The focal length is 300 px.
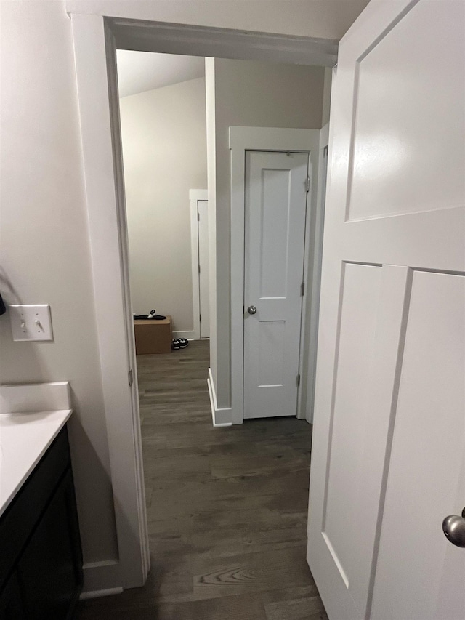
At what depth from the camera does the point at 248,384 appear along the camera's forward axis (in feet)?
7.86

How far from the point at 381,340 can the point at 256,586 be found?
1.25 meters

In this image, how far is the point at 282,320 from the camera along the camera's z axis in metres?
2.31

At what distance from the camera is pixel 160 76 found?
3.56 metres

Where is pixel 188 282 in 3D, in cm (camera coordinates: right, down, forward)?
(-65, -41, 448)

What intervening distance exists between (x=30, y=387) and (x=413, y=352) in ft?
3.85

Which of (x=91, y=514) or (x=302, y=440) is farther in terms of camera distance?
(x=302, y=440)

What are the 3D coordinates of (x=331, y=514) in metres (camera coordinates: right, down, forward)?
(0.37, 0.76, 1.12)

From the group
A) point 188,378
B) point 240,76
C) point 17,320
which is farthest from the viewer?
point 188,378

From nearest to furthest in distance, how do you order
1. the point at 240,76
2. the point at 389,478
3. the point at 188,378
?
1. the point at 389,478
2. the point at 240,76
3. the point at 188,378

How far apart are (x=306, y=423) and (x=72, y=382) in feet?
6.36

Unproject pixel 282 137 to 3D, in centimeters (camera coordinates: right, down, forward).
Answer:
(33, -114, 200)

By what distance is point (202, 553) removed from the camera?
1.43 metres

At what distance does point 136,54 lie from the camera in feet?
9.77

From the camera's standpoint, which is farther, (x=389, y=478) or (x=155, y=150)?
(x=155, y=150)

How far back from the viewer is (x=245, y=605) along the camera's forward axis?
4.02 ft

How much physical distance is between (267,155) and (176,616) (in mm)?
2453

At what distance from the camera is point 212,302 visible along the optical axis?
2.55m

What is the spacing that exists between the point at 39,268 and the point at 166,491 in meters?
1.47

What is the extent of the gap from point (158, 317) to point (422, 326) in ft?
12.8

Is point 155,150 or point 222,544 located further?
point 155,150

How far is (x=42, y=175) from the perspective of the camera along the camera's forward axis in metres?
0.93

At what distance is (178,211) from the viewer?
427 cm
